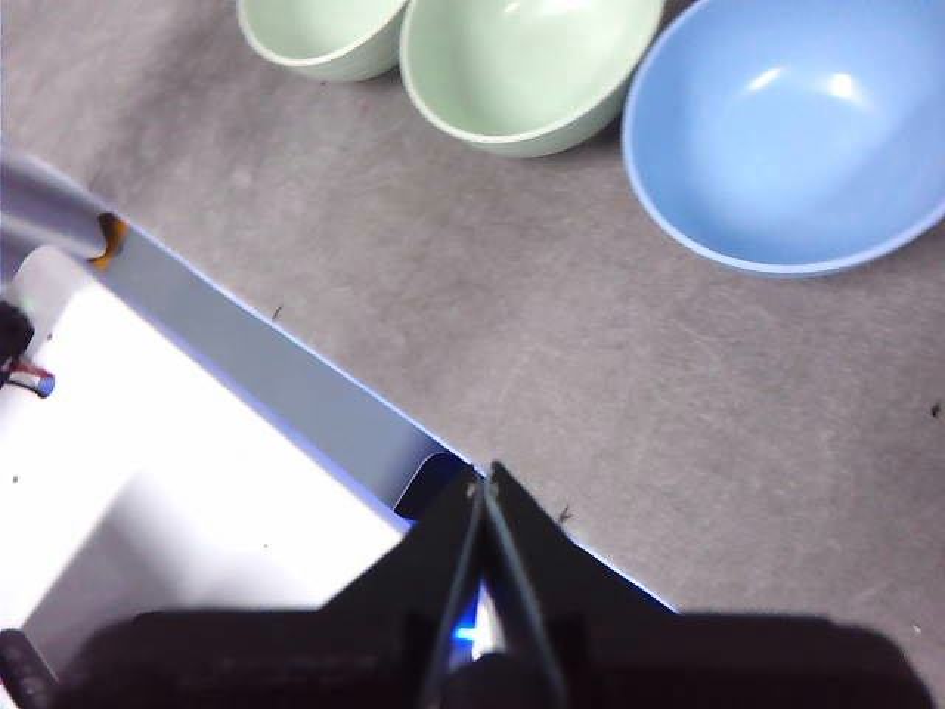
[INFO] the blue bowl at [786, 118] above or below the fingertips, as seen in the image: above
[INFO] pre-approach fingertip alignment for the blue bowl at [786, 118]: right 15cm; up 6cm
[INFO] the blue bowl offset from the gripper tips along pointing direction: 22cm
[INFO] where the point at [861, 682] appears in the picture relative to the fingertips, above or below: below
